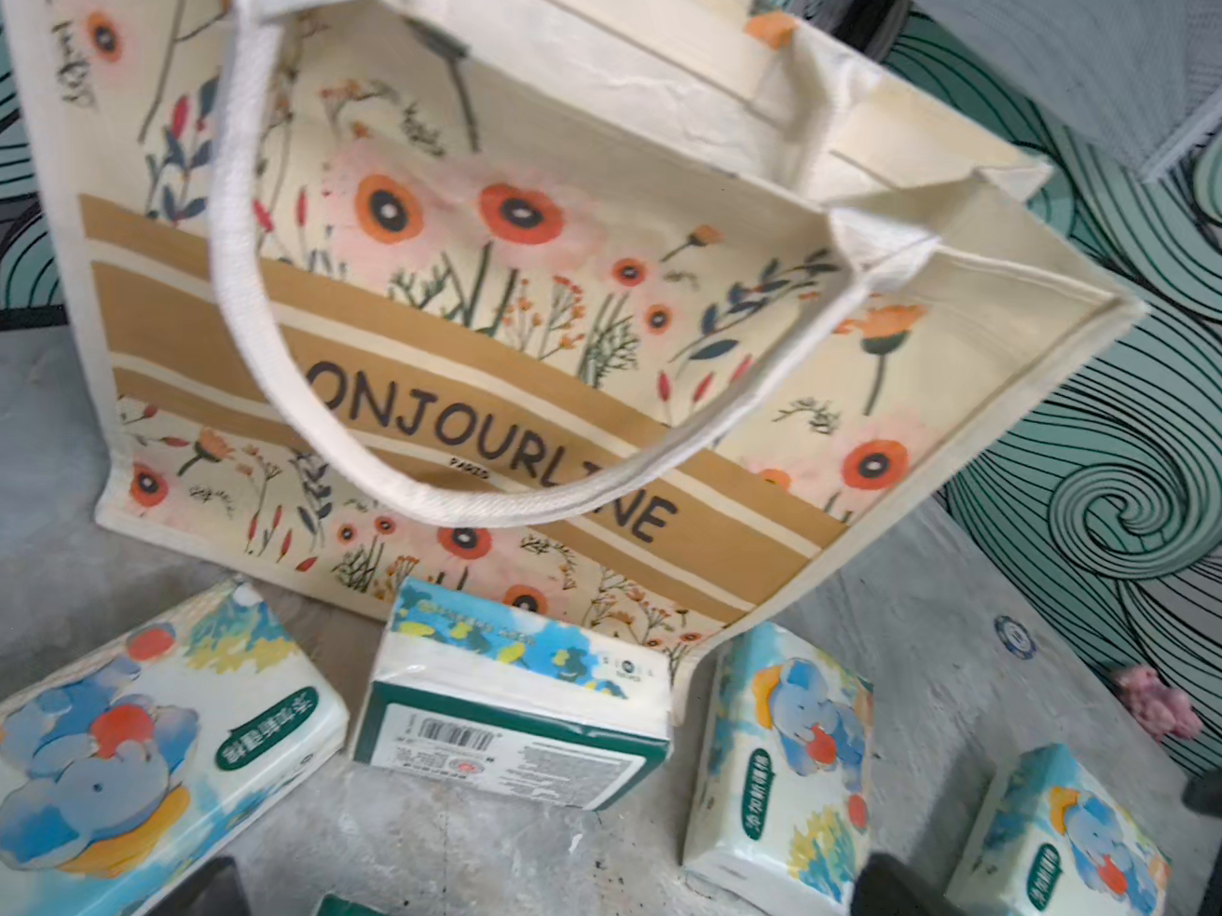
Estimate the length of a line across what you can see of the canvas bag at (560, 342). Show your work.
Actual size ≈ 37.6 cm
Edges: (58, 262), (1019, 416)
Size in the image = √((1019 − 58)² + (416 − 262)²) = 973 px
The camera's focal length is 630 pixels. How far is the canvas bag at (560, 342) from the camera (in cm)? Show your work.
Distance = focal length × actual size ÷ size in the image = 630 × 37.6 ÷ 973 = 24.3 cm
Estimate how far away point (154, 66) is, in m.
0.20
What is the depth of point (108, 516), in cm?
34.7
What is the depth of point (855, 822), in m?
0.34
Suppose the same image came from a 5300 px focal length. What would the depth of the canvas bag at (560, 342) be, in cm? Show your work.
Distance = focal length × actual size ÷ size in the image = 5300 × 37.6 ÷ 973 = 204.8 cm
